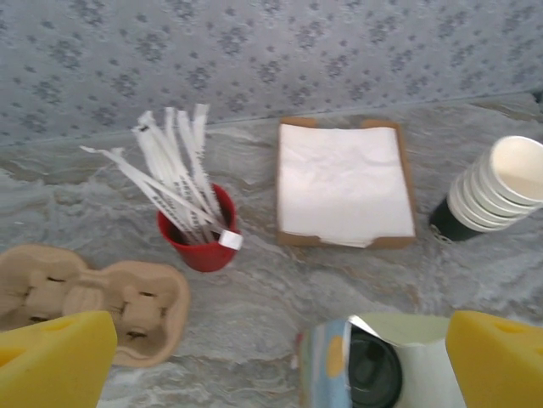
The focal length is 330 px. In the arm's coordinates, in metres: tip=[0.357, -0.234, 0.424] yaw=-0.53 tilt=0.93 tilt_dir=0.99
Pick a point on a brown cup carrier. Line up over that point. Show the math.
Brown cup carrier: pixel (47, 284)
Where the gripper would land: (261, 367)
Offset right in the picture: about -0.252 m
Offset up in the picture: about 0.083 m
Picture right, in the arm's axes = (cos(yaw), sin(yaw)) = (cos(-0.53), sin(-0.53)) = (0.863, -0.506)
Picture up, in the arm's axes = (-sin(yaw), cos(yaw)) = (0.506, 0.863)
Move = offset right * picture right + offset up * picture up = -0.252 * (0.863, -0.506) + 0.083 * (0.506, 0.863) = (-0.175, 0.199) m
Goal = tip + move = (0.357, -0.234) + (-0.175, 0.199) = (0.182, -0.035) m
Distance to move = sqrt((-0.175)^2 + 0.199^2) = 0.265 m
Lined up to begin with (within 0.02 m)? 0.265 >= 0.02, so no
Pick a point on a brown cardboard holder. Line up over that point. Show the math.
Brown cardboard holder: pixel (383, 242)
Where the gripper would land: (261, 367)
Offset right in the picture: about 0.181 m
Offset up in the picture: about 0.170 m
Picture right, in the arm's axes = (cos(yaw), sin(yaw)) = (cos(-0.53), sin(-0.53)) = (0.863, -0.506)
Picture up, in the arm's axes = (-sin(yaw), cos(yaw)) = (0.506, 0.863)
Move = offset right * picture right + offset up * picture up = 0.181 * (0.863, -0.506) + 0.170 * (0.506, 0.863) = (0.242, 0.055) m
Goal = tip + move = (0.357, -0.234) + (0.242, 0.055) = (0.599, -0.179) m
Distance to move = sqrt(0.242^2 + 0.055^2) = 0.248 m
Lined up to begin with (within 0.02 m)? 0.248 >= 0.02, so no
